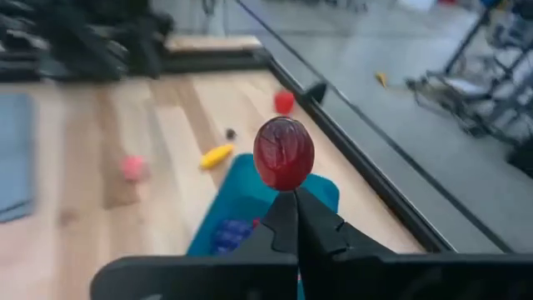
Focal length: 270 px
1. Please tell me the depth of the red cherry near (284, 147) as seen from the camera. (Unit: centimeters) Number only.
9.7
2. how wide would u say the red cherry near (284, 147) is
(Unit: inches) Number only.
0.9
